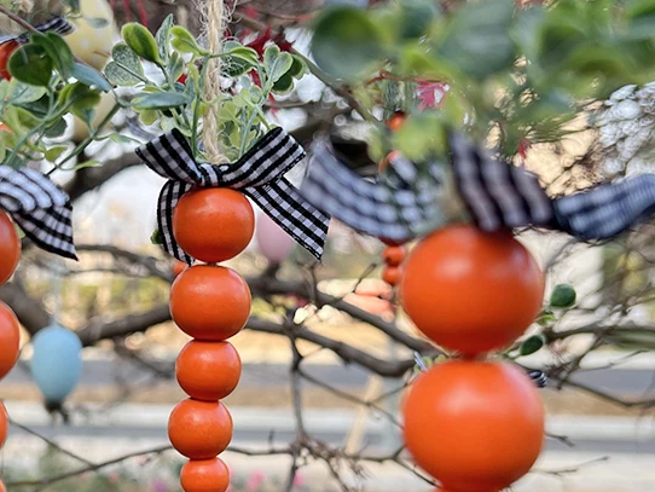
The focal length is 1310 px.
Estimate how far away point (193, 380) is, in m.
0.28
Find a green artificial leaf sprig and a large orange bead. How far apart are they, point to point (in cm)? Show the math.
Green artificial leaf sprig: at (185, 81), depth: about 29.2 cm
Large orange bead: at (471, 289), depth: about 20.0 cm
Difference across the image: about 6.5 cm
Depth difference = 29.2 - 20.0 = 9.2 cm
Distance = sqrt(difference across the image^2 + depth difference^2) = sqrt(6.5^2 + 9.2^2) = 11.3 cm
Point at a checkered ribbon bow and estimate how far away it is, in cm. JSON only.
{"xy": [476, 195], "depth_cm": 19.3}
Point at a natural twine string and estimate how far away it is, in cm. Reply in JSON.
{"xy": [214, 152], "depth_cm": 28.3}
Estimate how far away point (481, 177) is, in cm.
19.2
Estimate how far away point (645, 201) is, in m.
0.20
